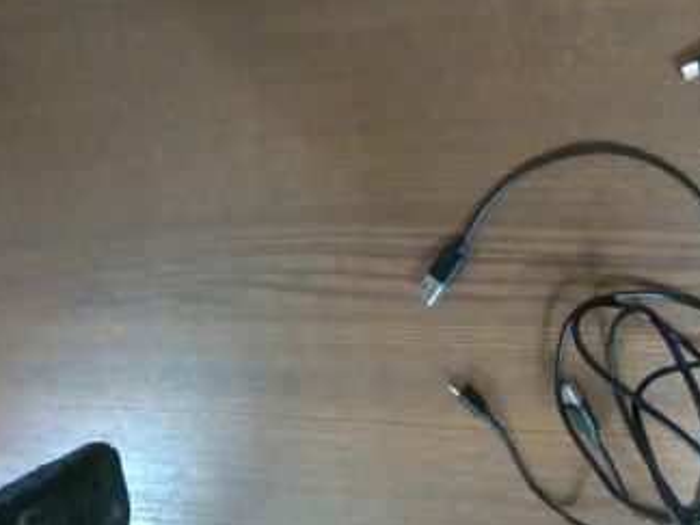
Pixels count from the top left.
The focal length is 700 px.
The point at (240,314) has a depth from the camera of 15.9in.
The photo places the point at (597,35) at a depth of 12.1in.
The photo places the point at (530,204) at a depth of 13.1in.
